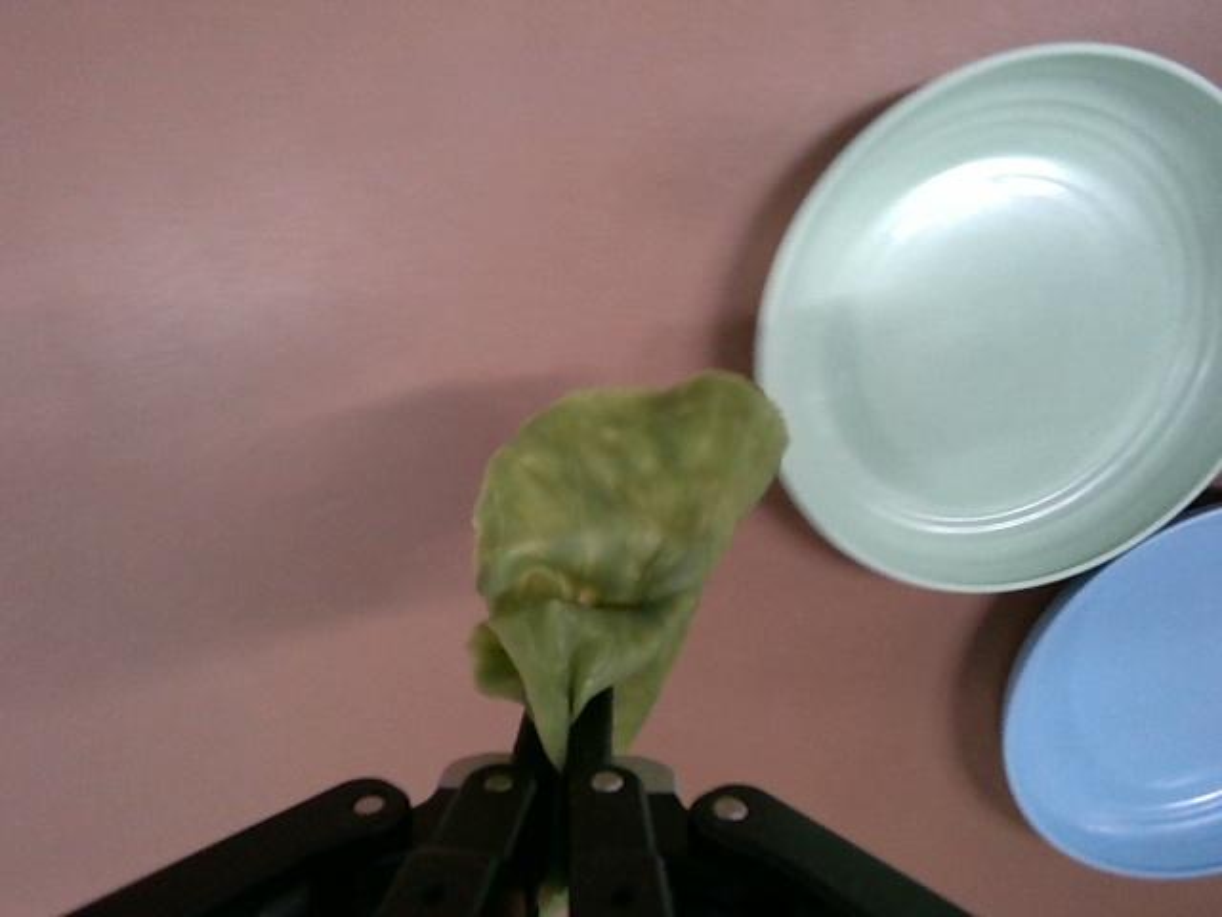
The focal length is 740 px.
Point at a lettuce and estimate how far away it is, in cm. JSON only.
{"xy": [615, 545], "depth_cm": 15.6}
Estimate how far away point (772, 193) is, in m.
0.265
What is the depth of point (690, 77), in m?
0.252
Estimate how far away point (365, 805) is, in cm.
10.9
